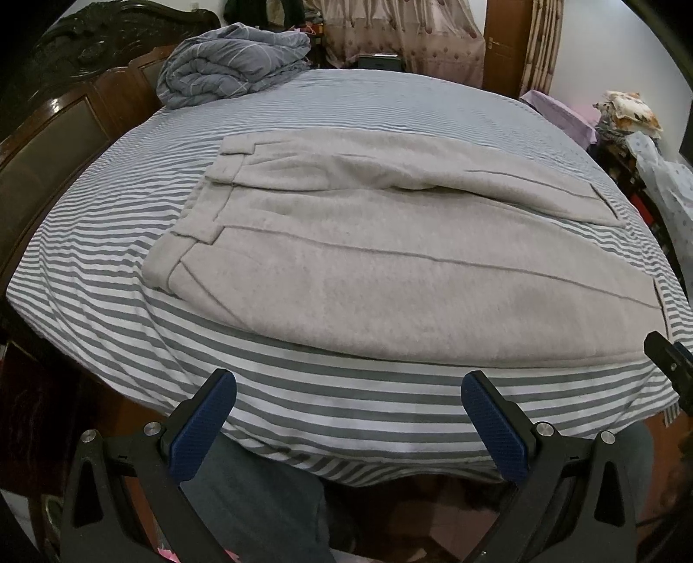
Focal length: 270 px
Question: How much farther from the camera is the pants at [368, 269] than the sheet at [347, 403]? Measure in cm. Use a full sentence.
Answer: Depth-wise, the pants at [368, 269] exceeds the sheet at [347, 403] by 5.6 cm.

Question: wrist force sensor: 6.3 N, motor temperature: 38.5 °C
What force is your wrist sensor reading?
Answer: My wrist sensor is reading 6.3 N.

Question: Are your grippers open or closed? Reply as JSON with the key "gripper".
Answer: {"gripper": "open"}

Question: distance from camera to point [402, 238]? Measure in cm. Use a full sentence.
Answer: The z-distance from the camera to point [402, 238] is 27.8 cm.

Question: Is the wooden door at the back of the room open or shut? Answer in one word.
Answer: Shut

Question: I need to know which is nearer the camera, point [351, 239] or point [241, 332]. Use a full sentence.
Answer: Point [351, 239] and point [241, 332] differ in depth, and the closer of them is point [241, 332].

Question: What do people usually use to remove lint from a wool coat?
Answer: A lint roller

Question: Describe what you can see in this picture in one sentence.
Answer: A pair of light beige pants lies on a bed with a grey-and-white striped sheet, with a bunched-up grey quilt near the carved wooden headboard and two gripper fingers in the foreground.

